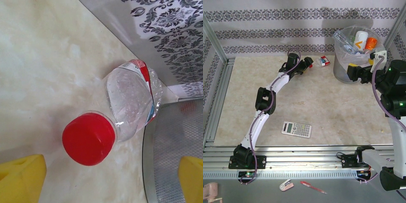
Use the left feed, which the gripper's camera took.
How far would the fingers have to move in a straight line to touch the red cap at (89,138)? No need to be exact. 2 cm
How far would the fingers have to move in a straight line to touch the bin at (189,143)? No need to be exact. 18 cm
